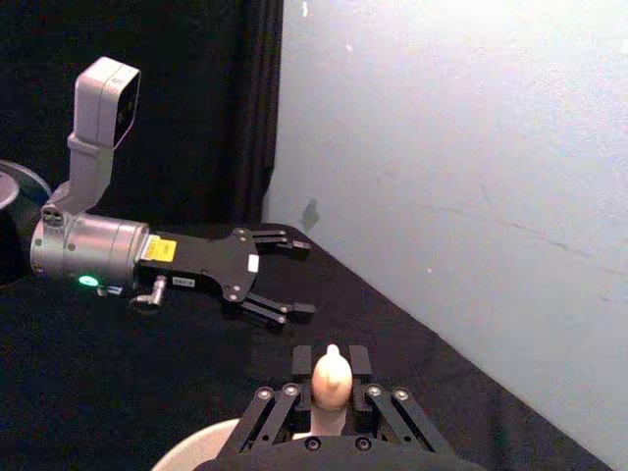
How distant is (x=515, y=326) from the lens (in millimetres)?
431

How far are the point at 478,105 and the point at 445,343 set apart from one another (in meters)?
0.30

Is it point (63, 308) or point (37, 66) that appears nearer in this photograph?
point (63, 308)

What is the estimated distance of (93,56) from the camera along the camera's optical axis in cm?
77.2

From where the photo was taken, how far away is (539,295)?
1.334 ft

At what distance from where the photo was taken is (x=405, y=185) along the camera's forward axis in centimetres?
56.9

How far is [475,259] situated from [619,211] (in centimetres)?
15.9

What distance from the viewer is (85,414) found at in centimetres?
32.0

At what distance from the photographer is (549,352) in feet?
1.31

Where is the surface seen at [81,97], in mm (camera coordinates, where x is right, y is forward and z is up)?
(-128, 214, 77)

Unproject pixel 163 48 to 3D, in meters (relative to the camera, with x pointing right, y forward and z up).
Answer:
(-0.319, 0.824, 0.403)

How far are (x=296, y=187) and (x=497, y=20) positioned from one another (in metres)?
0.51

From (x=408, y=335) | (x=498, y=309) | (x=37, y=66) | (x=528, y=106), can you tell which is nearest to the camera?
(x=528, y=106)

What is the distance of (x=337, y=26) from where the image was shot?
27.39 inches

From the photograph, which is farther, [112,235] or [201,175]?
[201,175]

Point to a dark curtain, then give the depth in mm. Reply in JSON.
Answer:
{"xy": [260, 109], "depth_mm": 901}

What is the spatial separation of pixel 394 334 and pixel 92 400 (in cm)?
34.8

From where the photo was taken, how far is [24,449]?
0.927 ft
